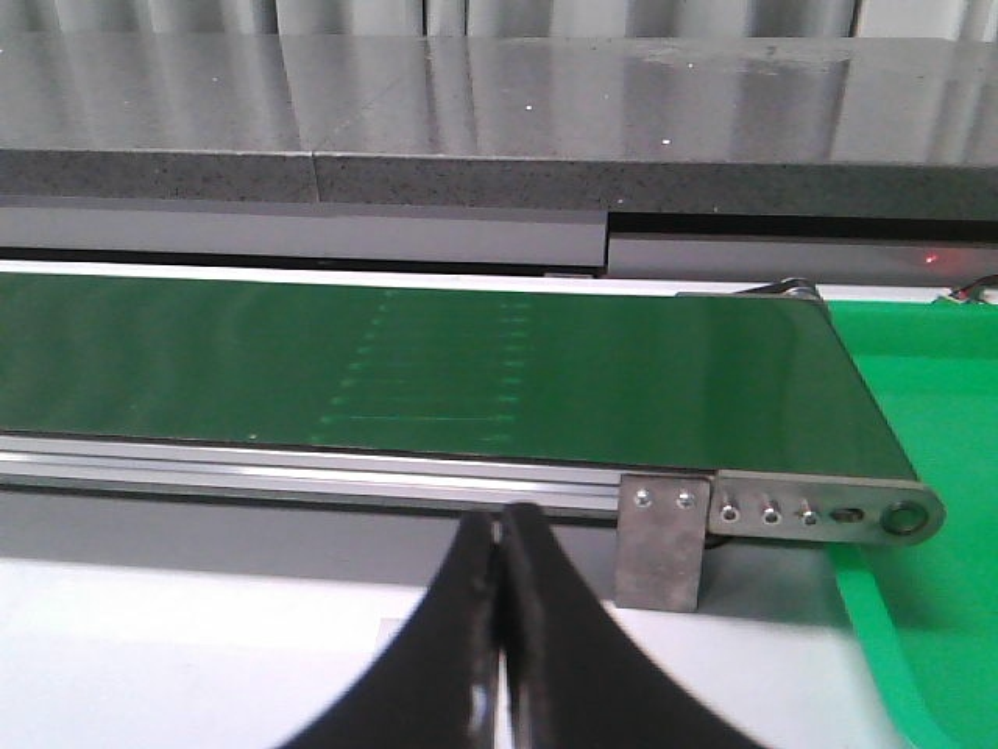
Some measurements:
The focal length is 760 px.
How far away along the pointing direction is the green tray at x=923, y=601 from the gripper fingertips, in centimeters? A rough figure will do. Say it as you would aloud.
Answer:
Sixteen centimetres
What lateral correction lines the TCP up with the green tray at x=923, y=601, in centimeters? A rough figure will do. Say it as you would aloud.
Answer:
Right by seventeen centimetres
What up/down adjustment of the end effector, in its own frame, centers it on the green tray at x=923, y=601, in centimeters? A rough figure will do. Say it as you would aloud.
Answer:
Down by thirteen centimetres
